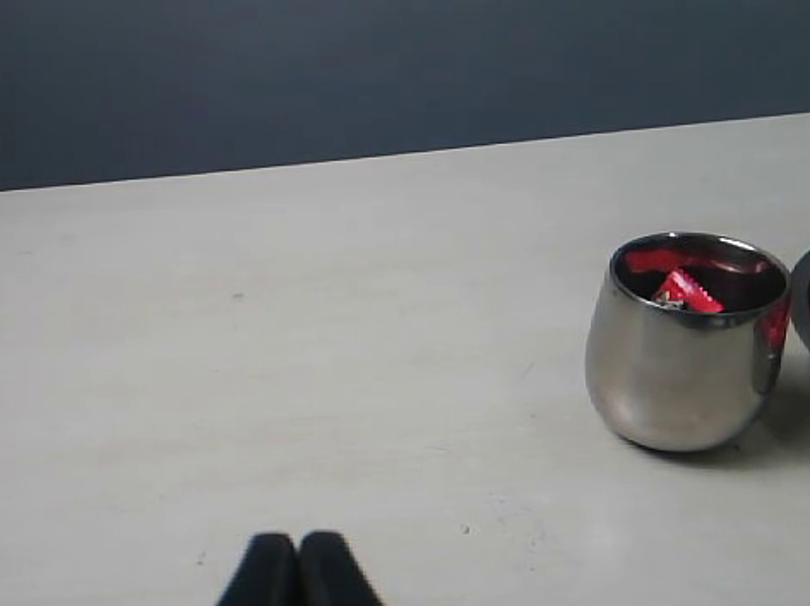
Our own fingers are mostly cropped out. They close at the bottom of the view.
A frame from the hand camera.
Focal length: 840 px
fingertips—the cup at x=684, y=368 distance in cm?
Answer: ~28.7 cm
